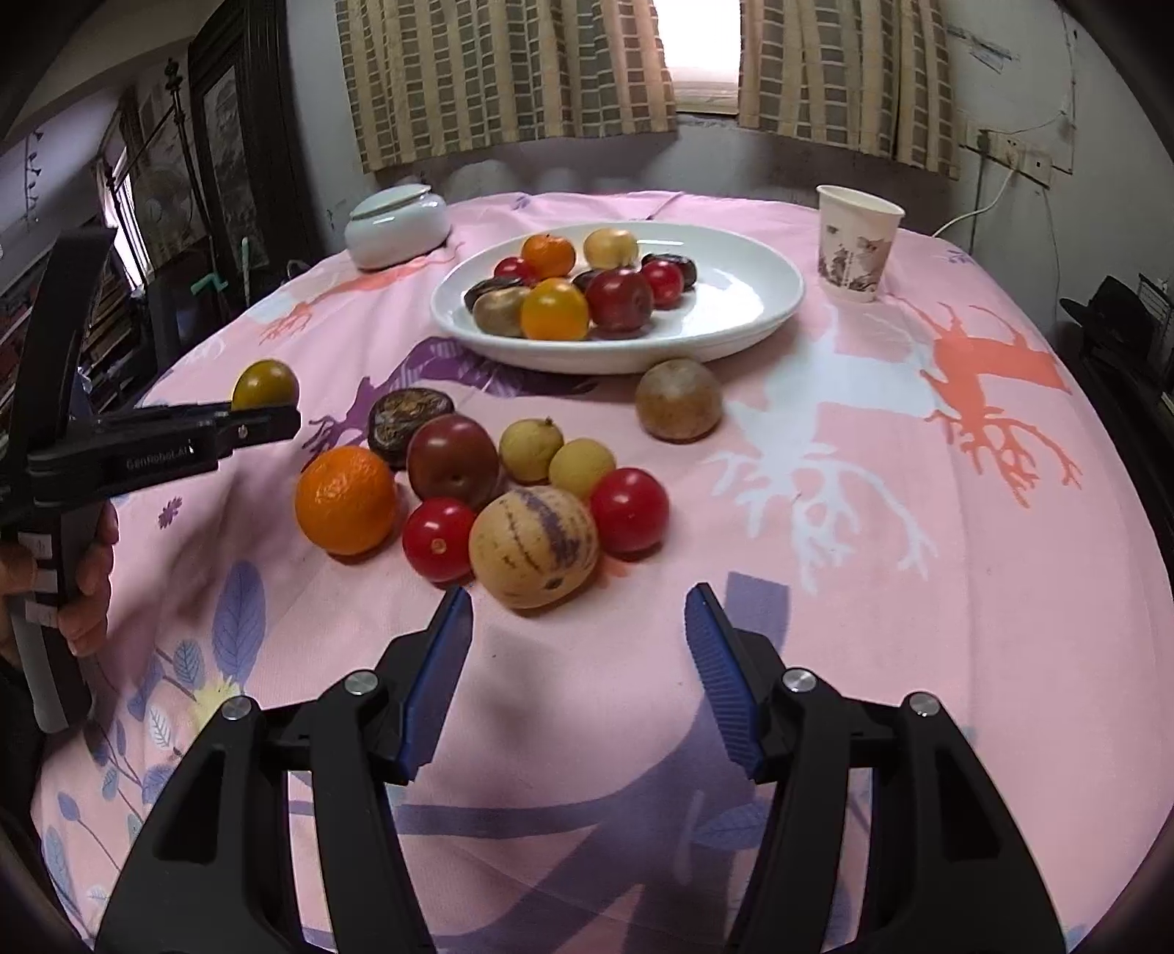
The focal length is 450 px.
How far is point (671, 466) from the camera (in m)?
0.191
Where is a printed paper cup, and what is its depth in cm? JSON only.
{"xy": [855, 243], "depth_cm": 25.3}
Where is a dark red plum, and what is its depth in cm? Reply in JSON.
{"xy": [453, 461], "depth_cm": 17.0}
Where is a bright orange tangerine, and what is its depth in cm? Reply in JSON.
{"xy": [345, 500], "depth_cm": 15.5}
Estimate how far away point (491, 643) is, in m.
0.144
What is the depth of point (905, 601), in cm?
12.8
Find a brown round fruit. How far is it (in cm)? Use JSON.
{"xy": [679, 401], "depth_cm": 19.1}
